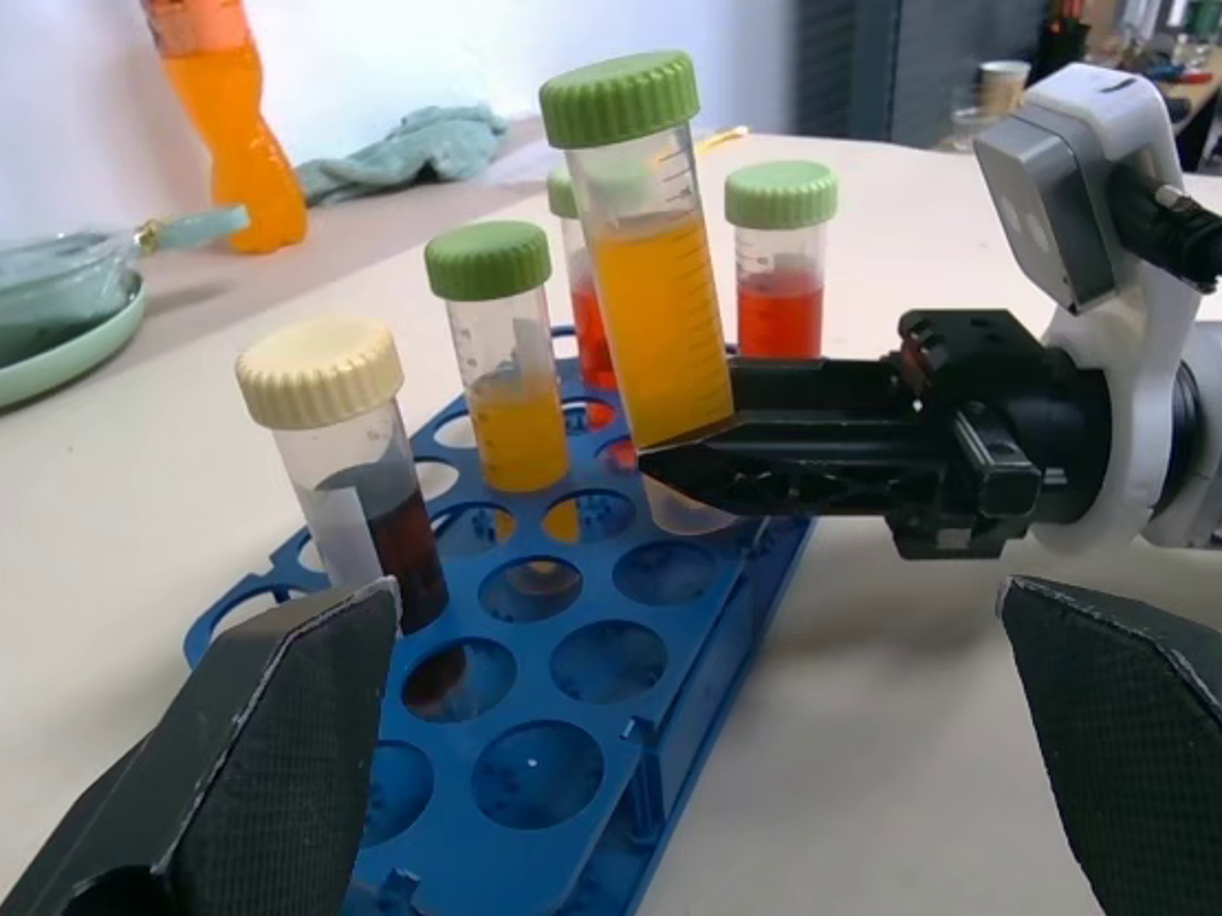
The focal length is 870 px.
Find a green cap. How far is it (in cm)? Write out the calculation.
Pixel: (630, 97)
Endpoints: (542, 115), (693, 85)
Span in pixels = sqrt((693 - 542)^2 + (115 - 85)^2) = 154 px
Real span: about 3.2 cm
Depth = focal length * real span / span in pixels = 870 * 3.2 / 154 = 18.1 cm
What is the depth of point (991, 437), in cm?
19.9
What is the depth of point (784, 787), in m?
0.212
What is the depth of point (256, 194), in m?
0.626
